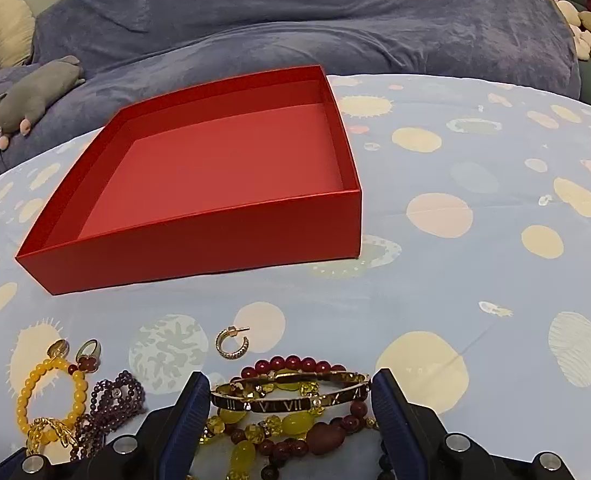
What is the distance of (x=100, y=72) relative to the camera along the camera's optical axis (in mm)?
1135

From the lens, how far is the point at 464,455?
60 millimetres

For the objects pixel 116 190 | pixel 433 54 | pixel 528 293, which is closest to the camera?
pixel 528 293

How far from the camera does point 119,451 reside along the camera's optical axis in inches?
2.38

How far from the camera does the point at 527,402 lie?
0.122 m

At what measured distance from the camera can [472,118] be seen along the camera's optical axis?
32.1 cm

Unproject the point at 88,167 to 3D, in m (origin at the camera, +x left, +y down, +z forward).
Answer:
(0.204, -0.081, 0.286)

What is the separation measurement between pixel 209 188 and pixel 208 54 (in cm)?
77.4

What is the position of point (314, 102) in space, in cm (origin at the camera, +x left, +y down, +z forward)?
(-2.2, -15.9, 36.2)

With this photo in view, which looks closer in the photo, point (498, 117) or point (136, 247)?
point (136, 247)

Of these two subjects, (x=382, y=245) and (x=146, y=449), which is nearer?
(x=146, y=449)

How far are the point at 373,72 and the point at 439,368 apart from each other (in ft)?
2.745

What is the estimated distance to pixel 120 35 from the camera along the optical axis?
1093 millimetres

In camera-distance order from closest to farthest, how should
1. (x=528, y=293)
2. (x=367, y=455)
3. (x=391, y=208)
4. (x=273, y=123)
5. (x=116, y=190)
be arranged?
1. (x=367, y=455)
2. (x=528, y=293)
3. (x=391, y=208)
4. (x=116, y=190)
5. (x=273, y=123)

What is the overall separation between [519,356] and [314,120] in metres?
0.284

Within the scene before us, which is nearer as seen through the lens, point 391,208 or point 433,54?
point 391,208

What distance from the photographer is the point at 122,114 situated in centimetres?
35.0

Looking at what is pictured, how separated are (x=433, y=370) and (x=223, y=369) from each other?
10.7 centimetres

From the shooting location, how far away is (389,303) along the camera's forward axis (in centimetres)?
17.5

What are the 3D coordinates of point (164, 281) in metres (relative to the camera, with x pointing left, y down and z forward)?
(0.086, 0.025, 0.208)

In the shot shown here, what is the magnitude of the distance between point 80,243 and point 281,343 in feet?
0.448

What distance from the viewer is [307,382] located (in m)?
0.145

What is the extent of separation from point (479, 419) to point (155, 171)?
0.332 metres
